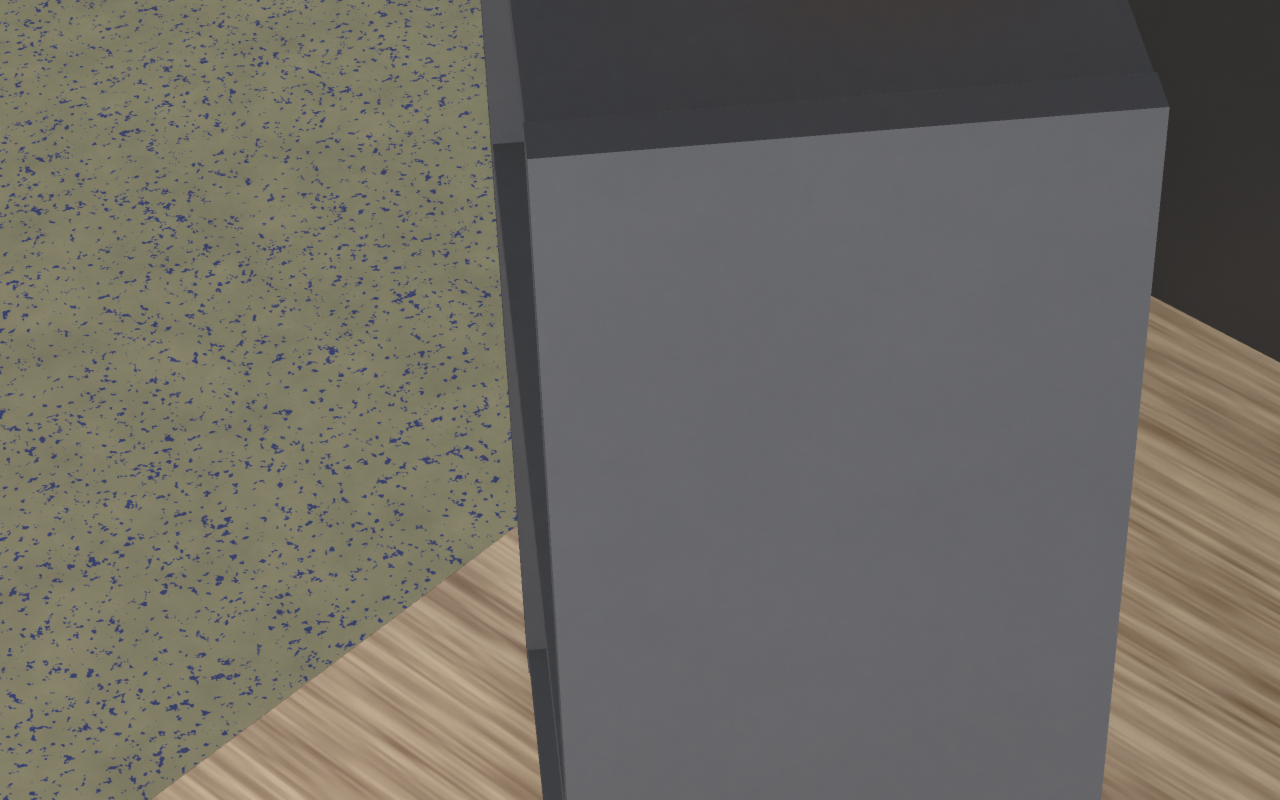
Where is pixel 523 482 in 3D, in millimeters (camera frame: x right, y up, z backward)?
(-46, -33, -1331)

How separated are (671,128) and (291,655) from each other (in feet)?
6.30

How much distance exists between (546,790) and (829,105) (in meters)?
0.60

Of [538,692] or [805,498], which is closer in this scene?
[805,498]

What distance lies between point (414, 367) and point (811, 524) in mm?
2071

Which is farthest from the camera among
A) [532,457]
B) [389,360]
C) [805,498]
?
[389,360]

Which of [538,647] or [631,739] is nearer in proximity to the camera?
[631,739]

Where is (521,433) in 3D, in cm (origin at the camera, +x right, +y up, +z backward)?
(-4.7, -1.3, -131.3)

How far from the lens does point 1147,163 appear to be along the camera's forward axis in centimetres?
79.5

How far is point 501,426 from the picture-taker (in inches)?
112.54

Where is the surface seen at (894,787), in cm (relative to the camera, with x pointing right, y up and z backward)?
(7.1, -10.9, -93.5)

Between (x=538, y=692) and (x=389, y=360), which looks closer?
(x=538, y=692)

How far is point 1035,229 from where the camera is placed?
2.640ft

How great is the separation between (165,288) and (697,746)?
2149 mm

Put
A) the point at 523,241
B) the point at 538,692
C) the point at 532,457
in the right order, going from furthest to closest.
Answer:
the point at 538,692 > the point at 523,241 > the point at 532,457

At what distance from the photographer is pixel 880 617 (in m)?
0.89

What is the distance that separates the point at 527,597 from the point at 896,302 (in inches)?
22.77

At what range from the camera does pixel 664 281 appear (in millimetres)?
804

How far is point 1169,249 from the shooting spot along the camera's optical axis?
1.55 metres

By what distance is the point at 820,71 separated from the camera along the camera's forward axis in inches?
31.45

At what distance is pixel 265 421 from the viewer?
2.87 meters

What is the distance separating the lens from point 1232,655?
55.15 inches

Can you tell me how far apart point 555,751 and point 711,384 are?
0.55 meters
